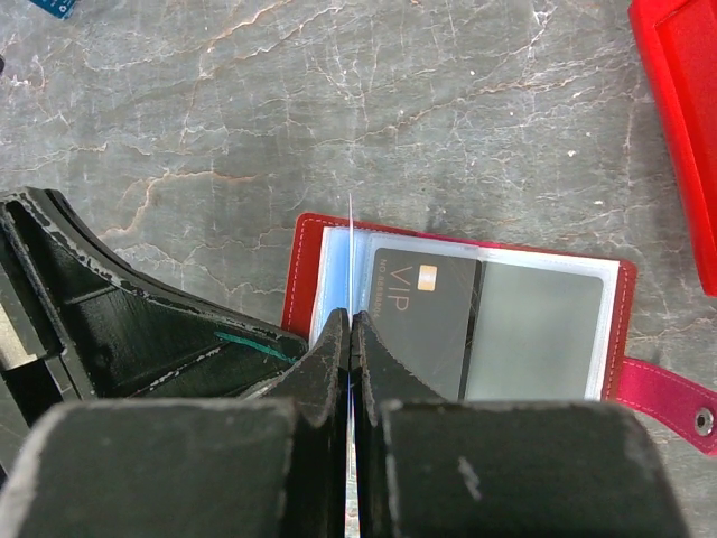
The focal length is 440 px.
- Between the point at (294, 354) and the point at (340, 35), how much farther out is the latter? Answer in centimeters. Say it as you would aloud.
- five centimetres
- Who's closer to the camera, the point at (679, 407) or the point at (220, 20)?
- the point at (679, 407)
- How far away from the viewer does the point at (514, 398) sit? Answer in centimeters. Say it as you would aloud.
- twenty centimetres
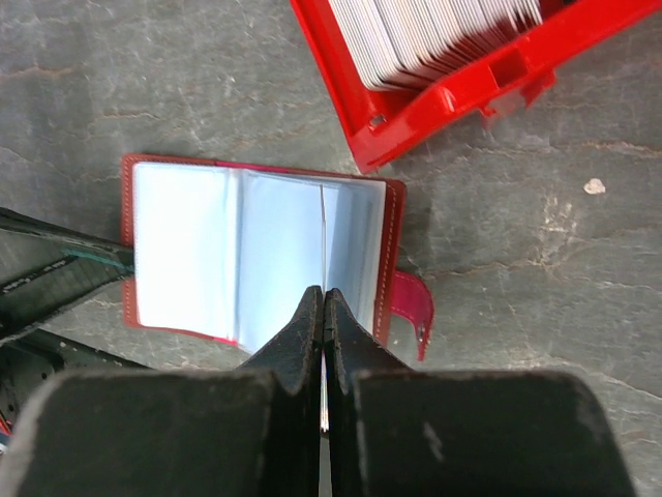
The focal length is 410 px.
- Between the point at (625, 434) and the point at (71, 352), how much farther out is the latter? Answer in centimeters. Say it as you would aloud.
- twelve centimetres
- Who's closer to the camera, the point at (28, 348) or the point at (628, 408)?
- the point at (628, 408)
- How far away from the viewer does the point at (245, 242) sit? Answer in centimeters. Say it as you would aloud.
- twenty-one centimetres
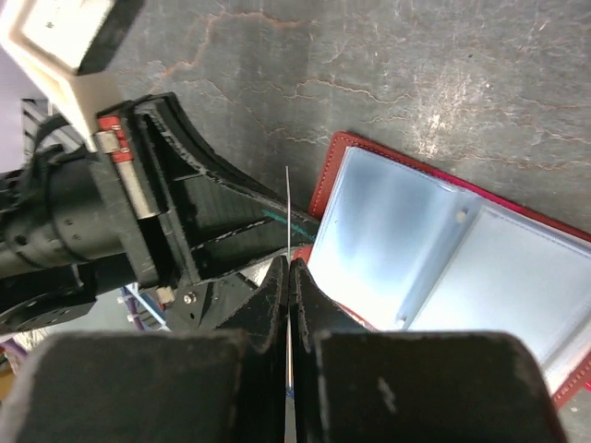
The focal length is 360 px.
- How far away from the viewer does the point at (90, 60) sit? Answer in centimeters. Say it as you would aloud.
- fifteen centimetres
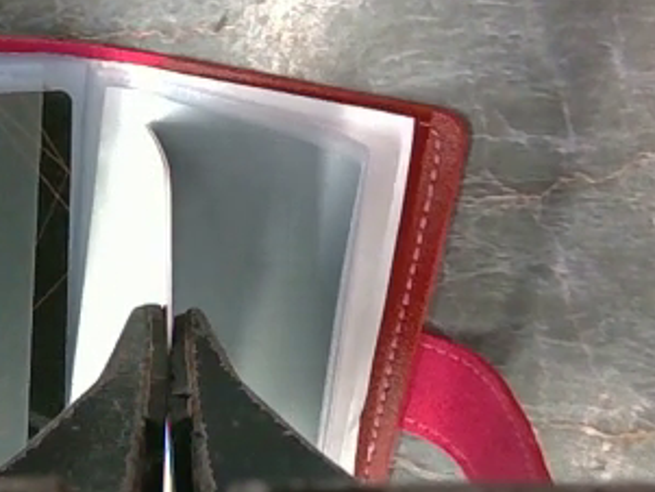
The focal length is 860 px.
- How far away from the viewer does the point at (344, 133) sit? Answer in centimeters. Say it as you would aloud.
- sixteen centimetres
